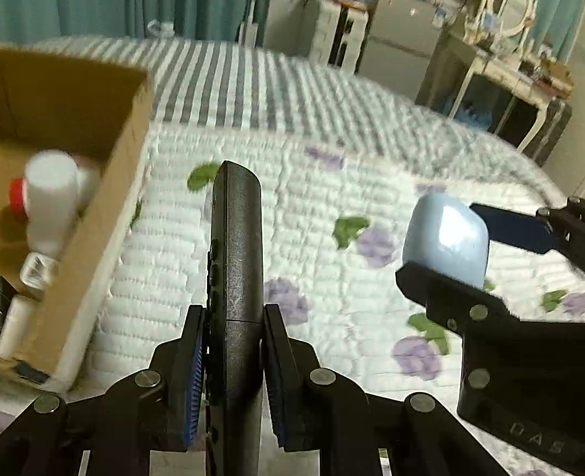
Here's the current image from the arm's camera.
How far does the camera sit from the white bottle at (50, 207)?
14.6 cm from the camera.
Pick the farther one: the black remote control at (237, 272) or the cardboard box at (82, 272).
The cardboard box, I'd say.
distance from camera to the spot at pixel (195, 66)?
About 37.5 cm.
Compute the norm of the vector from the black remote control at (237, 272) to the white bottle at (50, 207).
It's about 12.6 cm.
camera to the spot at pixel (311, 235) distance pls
Roughly 29.7 cm from the viewpoint.
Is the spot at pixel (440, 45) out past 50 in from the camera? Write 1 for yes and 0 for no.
1
